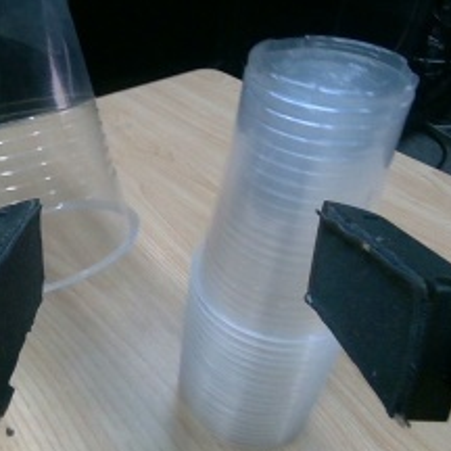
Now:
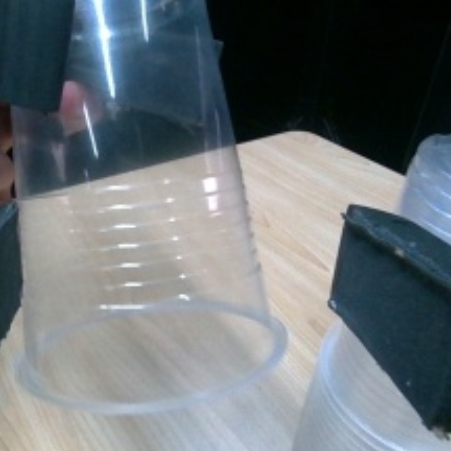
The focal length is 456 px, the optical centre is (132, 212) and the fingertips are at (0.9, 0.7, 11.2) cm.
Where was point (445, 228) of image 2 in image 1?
[275, 126]
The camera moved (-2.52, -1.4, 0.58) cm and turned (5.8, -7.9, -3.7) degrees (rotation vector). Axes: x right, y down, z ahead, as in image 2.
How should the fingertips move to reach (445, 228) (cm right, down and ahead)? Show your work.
Same point in image 1: (275, 126)
Lens distortion: small
Without the rotation = (275, 126) rotated by (-5.8, 7.9, 3.7) degrees = (349, 182)
Parallax in x = 349 - 445 = -96 px
Pixels from centre = 349 - 132 = 217 px
Depth = (focal length * move right - pixels from centre * move ahead) / parallax = (456 * (-2.52) - 217 * 0.58) / (-96) = (-1149.12 - 125.86) / (-96) = -1274.98 / (-96) = 13.3 cm
Right of the camera = (x - centre x) * depth / focal length = (445 - 132) * 13.3 / 456 = 9.1 cm
Down from the camera = (y - centre y) * depth / focal length = (228 - 212) * 13.3 / 456 = 0.5 cm
Offset = (right, down, depth) - fingertips = (9.1, 0.5, 13.3) - (0.9, 0.7, 11.2) = (8.2, -0.2, 2.1) cm
Between the fingers? no
